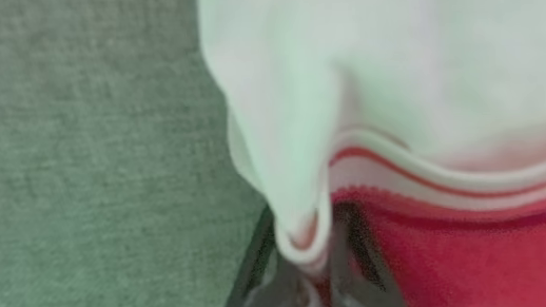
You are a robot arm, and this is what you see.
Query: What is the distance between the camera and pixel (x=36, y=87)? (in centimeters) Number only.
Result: 8.8
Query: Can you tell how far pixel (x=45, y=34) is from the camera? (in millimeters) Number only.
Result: 85
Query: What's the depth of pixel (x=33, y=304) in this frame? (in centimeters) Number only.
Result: 10.3
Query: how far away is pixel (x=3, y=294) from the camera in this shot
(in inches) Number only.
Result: 4.0
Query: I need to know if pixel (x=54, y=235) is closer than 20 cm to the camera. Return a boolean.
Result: true
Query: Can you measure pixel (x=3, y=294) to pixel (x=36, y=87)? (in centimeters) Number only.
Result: 4.2
